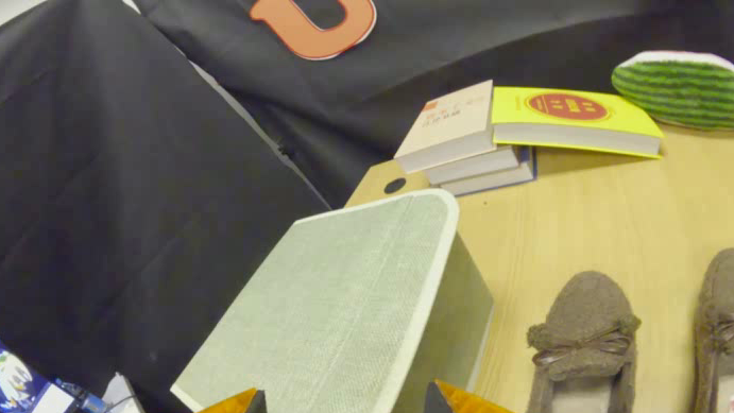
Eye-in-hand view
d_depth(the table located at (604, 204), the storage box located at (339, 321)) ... 16.4 cm
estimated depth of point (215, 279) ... 96.9 cm
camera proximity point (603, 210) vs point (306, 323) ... point (306, 323)
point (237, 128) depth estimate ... 105.6 cm
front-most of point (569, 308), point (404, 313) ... point (404, 313)
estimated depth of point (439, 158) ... 55.8 cm
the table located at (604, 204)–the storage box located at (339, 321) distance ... 38.4 cm
